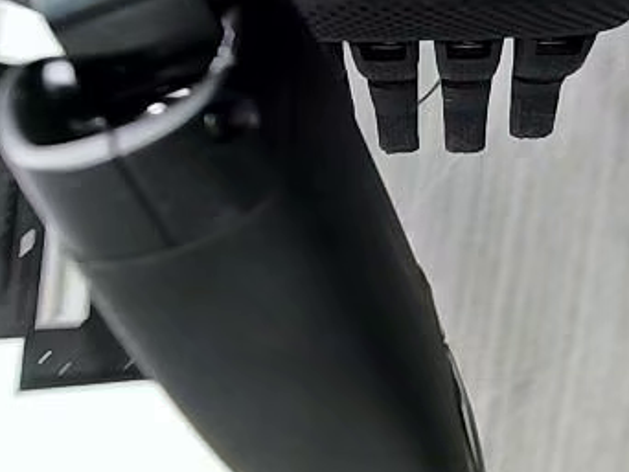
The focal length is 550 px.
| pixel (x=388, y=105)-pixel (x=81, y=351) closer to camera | pixel (x=388, y=105) |
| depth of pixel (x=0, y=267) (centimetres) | 124.0 |
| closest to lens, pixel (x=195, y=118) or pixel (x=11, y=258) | pixel (x=195, y=118) |
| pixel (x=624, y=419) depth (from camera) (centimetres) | 67.2 |
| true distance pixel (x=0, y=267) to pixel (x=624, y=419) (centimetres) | 116.5 |
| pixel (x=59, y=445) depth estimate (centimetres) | 135.6 |
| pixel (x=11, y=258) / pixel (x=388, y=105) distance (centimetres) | 125.4 |
